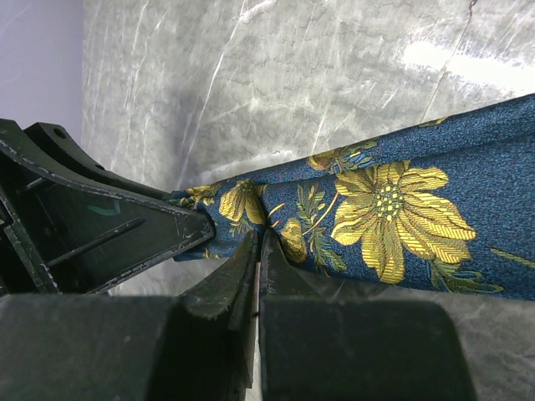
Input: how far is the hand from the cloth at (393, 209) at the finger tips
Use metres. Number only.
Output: 0.070
